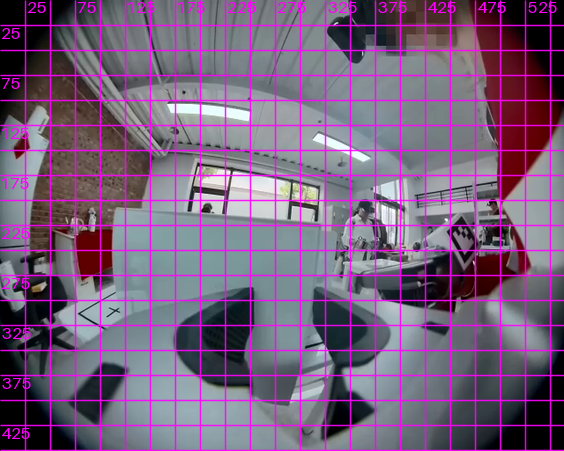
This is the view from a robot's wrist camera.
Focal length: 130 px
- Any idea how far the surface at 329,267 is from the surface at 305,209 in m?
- That's roughly 3.64 m.
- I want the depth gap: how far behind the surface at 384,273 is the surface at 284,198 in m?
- Close to 3.43 m.
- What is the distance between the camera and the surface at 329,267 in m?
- Depth: 0.25 m.
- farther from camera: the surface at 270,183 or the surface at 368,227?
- I think the surface at 270,183.
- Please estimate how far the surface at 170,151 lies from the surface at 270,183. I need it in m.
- Straight line: 2.62 m.
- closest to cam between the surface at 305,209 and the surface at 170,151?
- It looks like the surface at 170,151 is nearer.
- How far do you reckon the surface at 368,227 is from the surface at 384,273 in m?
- approx 1.71 m
